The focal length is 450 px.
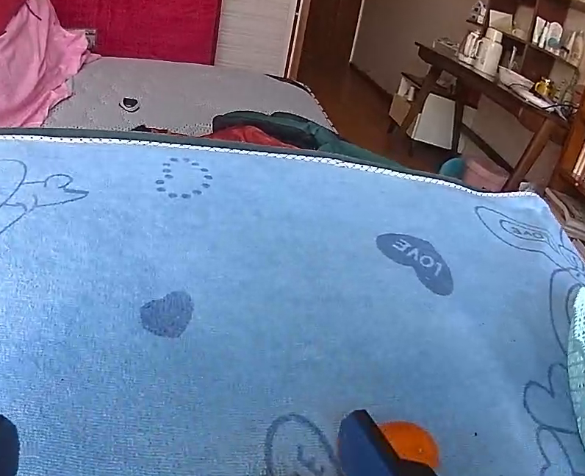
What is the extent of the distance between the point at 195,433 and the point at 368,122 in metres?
3.290

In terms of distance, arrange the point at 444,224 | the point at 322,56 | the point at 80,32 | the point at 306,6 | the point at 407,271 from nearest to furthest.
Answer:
the point at 407,271, the point at 444,224, the point at 80,32, the point at 306,6, the point at 322,56

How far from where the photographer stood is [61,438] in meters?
0.168

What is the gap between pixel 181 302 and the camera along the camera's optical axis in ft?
0.845

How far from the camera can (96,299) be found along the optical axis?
239mm

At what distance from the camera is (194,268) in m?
0.285

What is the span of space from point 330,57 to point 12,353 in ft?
17.939

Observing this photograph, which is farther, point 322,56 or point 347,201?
point 322,56

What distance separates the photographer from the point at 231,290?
280 millimetres

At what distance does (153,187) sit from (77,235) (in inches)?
3.61

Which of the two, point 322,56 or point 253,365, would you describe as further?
point 322,56

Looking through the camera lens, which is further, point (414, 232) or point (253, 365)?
point (414, 232)

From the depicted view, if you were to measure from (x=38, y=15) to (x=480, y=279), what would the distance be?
185.5cm

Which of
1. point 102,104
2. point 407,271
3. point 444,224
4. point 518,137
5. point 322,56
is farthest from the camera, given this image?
point 322,56

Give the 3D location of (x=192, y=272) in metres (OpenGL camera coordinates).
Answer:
(-0.063, -0.022, -0.282)

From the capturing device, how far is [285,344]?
25.7 centimetres

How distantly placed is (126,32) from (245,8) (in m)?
0.870

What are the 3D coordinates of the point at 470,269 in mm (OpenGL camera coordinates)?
(159, -23, -379)

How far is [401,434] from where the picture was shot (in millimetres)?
195

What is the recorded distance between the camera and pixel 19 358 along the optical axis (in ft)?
0.628

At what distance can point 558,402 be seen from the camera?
0.280 m

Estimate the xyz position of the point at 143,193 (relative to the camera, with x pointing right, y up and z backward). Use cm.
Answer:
(-11.6, 3.6, -34.3)

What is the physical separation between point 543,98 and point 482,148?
0.814 metres
